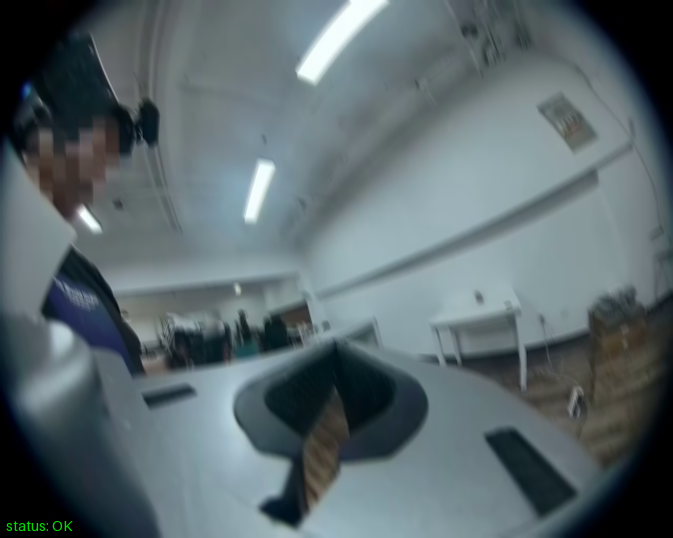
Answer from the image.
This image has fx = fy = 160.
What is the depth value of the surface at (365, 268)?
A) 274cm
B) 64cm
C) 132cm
A
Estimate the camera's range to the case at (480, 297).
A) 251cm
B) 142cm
B
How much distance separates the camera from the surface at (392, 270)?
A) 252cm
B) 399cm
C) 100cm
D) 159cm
A
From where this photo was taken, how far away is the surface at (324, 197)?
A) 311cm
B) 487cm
A
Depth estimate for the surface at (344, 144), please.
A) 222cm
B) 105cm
A
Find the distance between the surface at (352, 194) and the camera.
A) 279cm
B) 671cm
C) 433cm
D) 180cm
A
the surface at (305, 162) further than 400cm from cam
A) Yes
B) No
B
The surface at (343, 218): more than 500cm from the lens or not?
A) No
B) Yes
A
